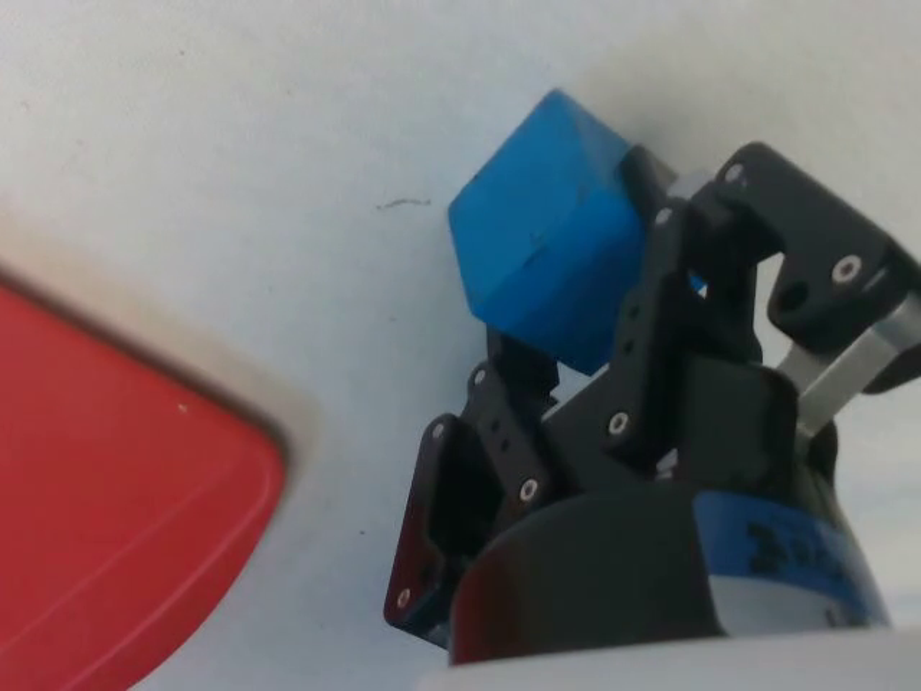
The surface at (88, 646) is 2.3 centimeters above the table.
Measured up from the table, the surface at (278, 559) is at 0.0 centimeters.
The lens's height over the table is 22.2 centimeters.
